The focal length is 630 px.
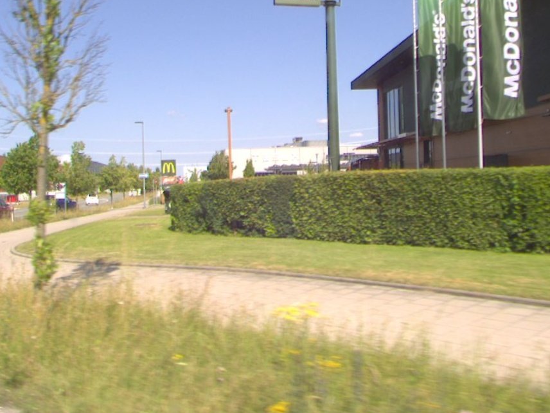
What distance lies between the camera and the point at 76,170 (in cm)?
4670

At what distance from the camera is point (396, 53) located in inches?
1513

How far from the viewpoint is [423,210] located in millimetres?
13346

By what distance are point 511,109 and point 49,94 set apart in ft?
54.1

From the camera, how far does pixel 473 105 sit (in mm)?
22615

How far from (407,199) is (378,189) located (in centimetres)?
76

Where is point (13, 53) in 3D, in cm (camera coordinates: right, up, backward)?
(-260, 146, -619)

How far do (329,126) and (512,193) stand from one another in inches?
1668

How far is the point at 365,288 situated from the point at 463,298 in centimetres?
136

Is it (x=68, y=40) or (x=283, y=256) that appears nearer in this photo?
(x=68, y=40)

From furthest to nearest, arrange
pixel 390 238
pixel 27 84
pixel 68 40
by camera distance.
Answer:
pixel 390 238, pixel 68 40, pixel 27 84

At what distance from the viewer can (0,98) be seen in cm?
616

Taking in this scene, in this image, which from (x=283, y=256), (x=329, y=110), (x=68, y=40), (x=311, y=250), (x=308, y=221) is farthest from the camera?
(x=329, y=110)

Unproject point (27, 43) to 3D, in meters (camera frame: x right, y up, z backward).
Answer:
(-2.38, 1.50, -5.97)

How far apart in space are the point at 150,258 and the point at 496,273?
6320 millimetres

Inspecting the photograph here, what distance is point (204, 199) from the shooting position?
18.5m

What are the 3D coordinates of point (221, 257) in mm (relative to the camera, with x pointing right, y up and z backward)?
(-1024, -922, -11962)

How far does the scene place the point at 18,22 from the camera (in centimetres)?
637

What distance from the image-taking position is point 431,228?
13.2 metres

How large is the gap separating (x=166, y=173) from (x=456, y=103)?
44175mm

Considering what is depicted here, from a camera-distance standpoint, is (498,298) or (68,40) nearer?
(68,40)

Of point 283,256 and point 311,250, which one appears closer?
point 283,256

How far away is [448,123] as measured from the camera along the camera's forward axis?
910 inches
